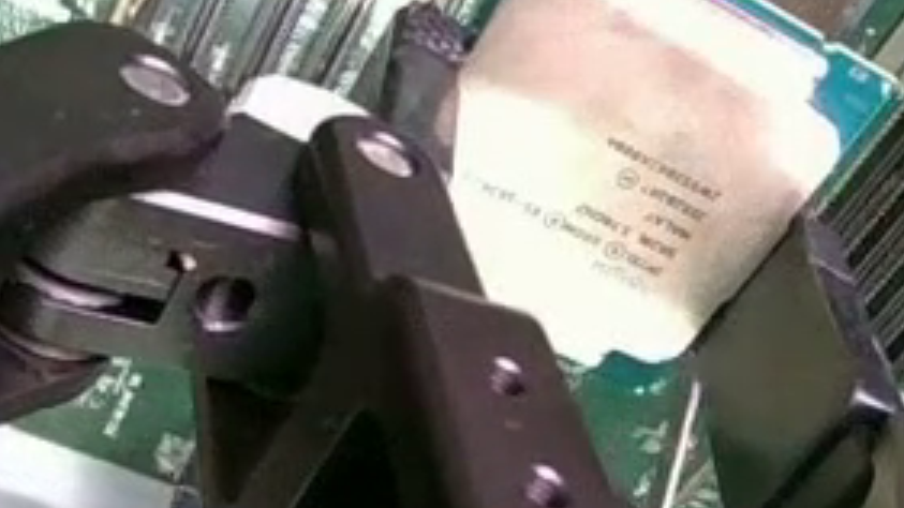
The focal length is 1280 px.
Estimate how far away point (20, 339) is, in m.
0.101
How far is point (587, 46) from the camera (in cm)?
13.7
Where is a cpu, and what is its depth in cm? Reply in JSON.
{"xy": [648, 146], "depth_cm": 14.2}
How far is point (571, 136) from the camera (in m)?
0.141
